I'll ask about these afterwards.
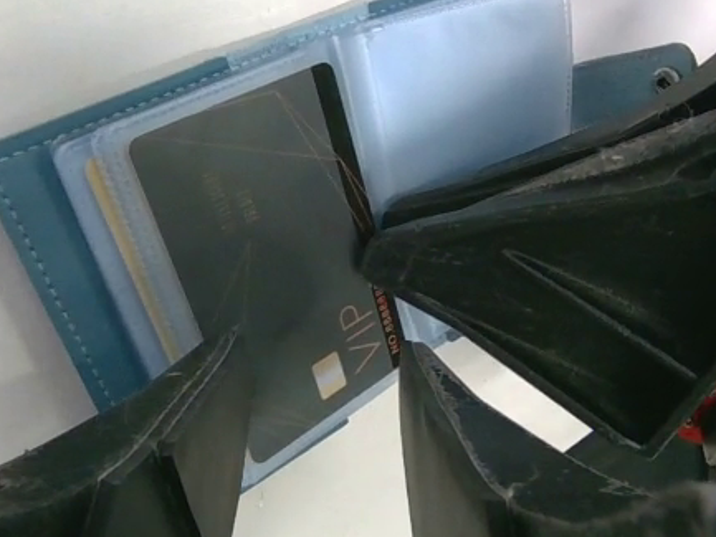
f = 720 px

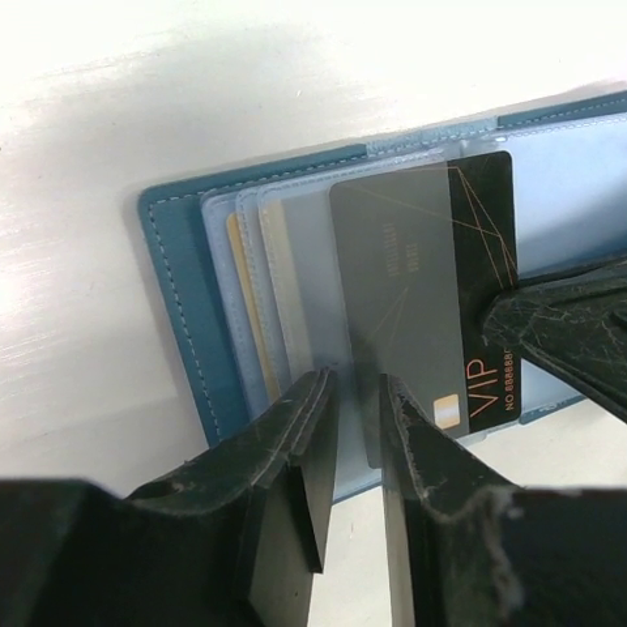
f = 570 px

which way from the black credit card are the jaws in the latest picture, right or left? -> left
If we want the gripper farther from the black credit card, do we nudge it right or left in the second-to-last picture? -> right
